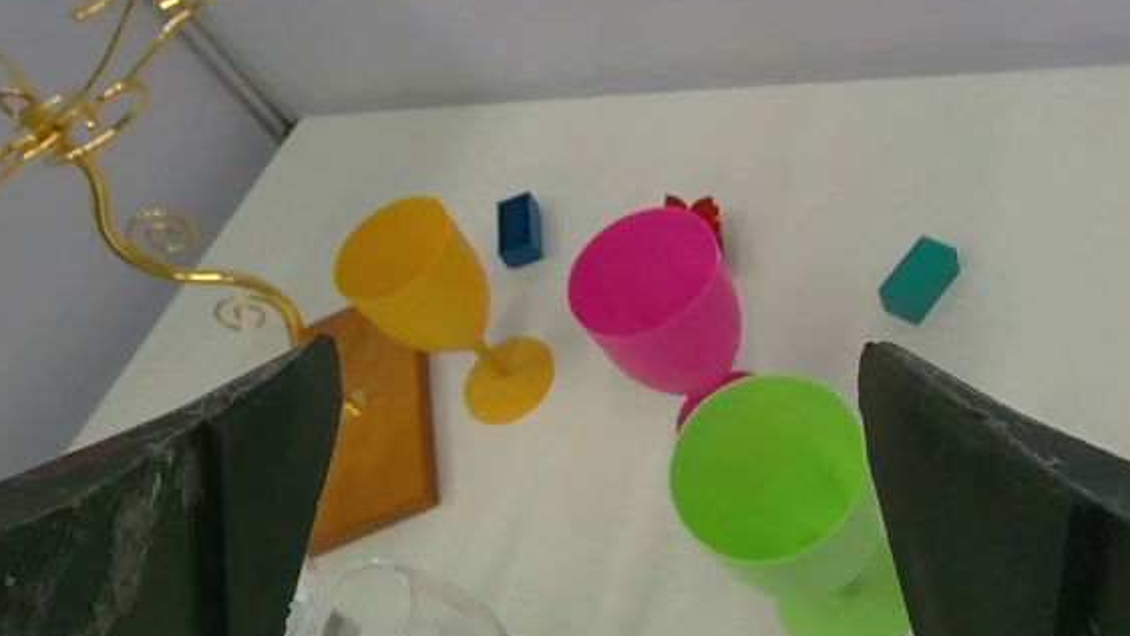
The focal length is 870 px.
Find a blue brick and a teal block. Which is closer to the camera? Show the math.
Blue brick: at (515, 212), depth ~ 73.8 cm
Teal block: at (923, 272), depth ~ 54.6 cm
Compare the depths: 54.6 < 73.8
Closer: teal block
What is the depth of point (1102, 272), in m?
0.527
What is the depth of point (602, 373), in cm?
62.5
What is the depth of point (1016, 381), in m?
0.505
